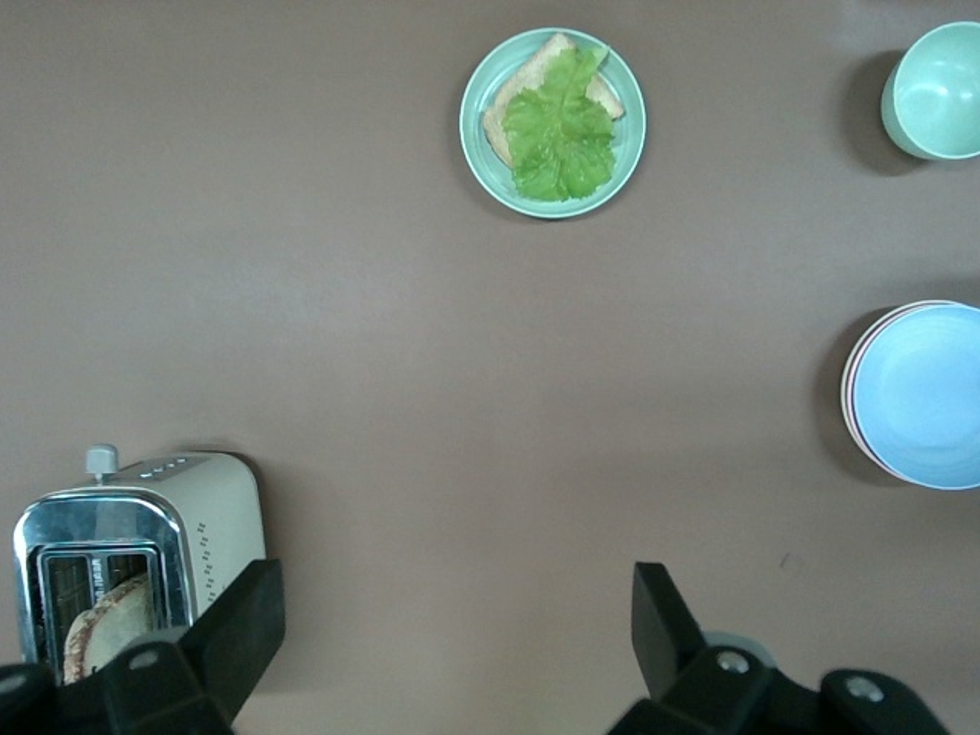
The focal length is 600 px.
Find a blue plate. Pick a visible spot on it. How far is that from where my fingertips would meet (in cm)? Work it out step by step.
Where the fingertips would meet: at (457, 598), depth ~ 16.4 cm
Blue plate: at (916, 378), depth ~ 66.5 cm
Forward = object depth - fingertip depth = 66.5 - 16.4 = 50.1 cm
Right of the fingertips ~ 48.7 cm
Down from the fingertips ~ -5.7 cm
Distance = sqrt(forward**2 + right**2 + down**2) = sqrt(50.1**2 + 48.7**2 + (-5.7)**2) = 70.1 cm
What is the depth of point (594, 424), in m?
0.678
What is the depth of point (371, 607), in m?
0.692
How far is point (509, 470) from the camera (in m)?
0.680
